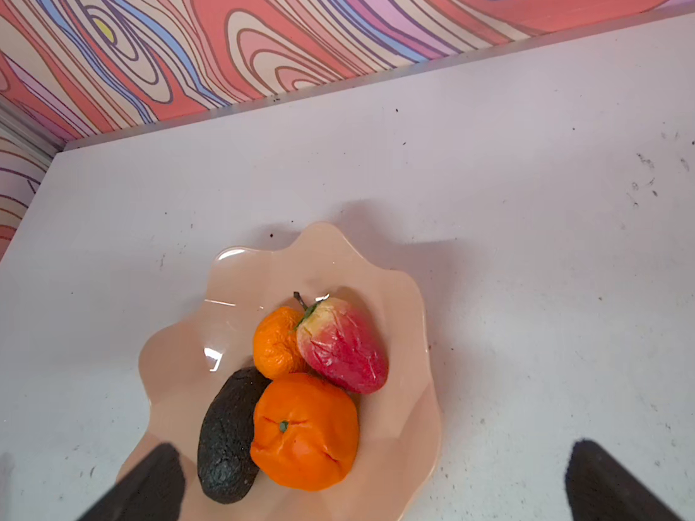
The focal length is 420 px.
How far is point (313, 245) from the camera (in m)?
0.360
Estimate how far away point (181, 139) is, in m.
0.596
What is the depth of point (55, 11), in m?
0.532
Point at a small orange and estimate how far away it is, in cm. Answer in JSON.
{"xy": [306, 415], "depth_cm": 27.8}
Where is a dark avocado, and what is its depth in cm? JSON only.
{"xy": [226, 434], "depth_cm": 30.6}
